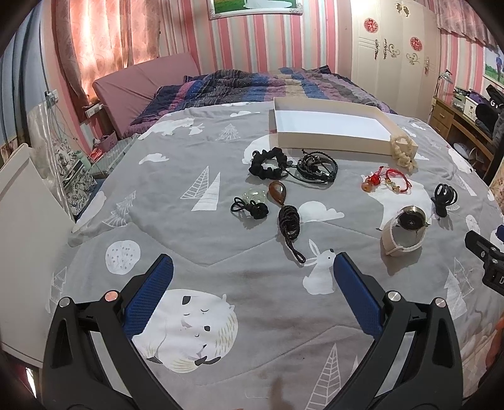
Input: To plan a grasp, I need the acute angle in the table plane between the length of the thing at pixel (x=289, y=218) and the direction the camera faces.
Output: 5°
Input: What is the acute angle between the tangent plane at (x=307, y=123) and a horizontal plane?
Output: 0°
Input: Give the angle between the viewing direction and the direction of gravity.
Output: 43°
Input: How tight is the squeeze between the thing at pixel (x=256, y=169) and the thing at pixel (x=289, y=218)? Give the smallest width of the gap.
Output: 7 centimetres
